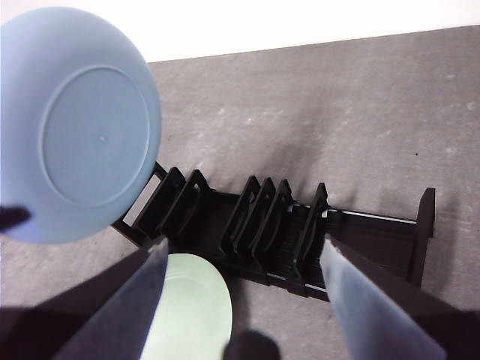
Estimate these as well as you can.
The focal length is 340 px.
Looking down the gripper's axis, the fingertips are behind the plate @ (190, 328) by 22cm.
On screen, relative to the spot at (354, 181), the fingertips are lower.
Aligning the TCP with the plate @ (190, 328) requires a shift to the left.
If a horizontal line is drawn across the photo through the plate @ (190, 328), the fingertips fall above it.
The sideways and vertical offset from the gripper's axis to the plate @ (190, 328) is 7cm to the left and 25cm down.
